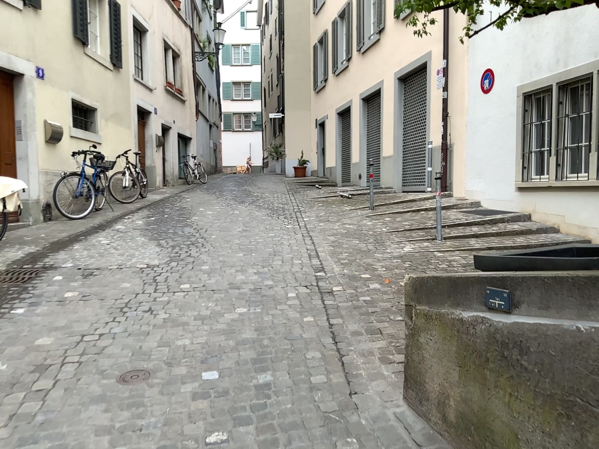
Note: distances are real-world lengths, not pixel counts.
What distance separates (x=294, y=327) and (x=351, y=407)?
3.42 feet

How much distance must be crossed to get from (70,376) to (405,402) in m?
1.80

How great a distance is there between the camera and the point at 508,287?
1.83 metres

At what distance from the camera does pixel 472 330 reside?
1948 millimetres

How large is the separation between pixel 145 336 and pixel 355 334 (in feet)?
4.49

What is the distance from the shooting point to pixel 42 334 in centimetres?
331

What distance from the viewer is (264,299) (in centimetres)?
395

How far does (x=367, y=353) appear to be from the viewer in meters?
2.94

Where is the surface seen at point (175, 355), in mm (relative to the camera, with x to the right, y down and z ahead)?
(-709, 779, 2967)

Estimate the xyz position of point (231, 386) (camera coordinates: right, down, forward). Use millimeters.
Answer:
(-328, 841, 2600)

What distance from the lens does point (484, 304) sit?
6.02ft

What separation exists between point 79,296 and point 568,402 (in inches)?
142

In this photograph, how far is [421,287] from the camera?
228 centimetres

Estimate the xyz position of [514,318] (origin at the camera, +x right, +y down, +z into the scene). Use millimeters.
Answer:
(739, 313, 1672)

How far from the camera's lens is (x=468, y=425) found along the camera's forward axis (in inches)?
77.4

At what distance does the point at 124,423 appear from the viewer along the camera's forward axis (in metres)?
2.29

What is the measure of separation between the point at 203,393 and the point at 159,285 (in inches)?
78.4
